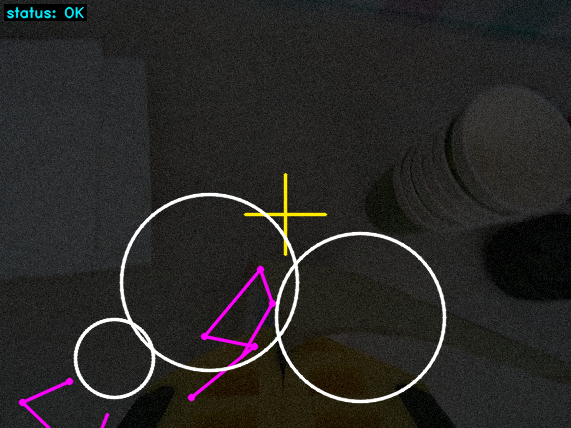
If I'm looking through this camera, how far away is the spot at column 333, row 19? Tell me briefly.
45 cm or so.
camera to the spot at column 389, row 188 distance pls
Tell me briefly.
33 cm, roughly.
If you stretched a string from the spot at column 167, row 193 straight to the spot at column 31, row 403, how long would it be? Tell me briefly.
Best guess: 23 cm.
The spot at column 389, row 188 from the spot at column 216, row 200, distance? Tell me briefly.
Roughly 18 cm in a straight line.
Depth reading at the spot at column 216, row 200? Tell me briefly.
Close to 38 cm.
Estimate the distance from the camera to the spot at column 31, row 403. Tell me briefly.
31 cm, roughly.
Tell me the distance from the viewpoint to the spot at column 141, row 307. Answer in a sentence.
I'd say 34 cm.
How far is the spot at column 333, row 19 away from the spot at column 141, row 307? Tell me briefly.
Best guess: 42 cm.
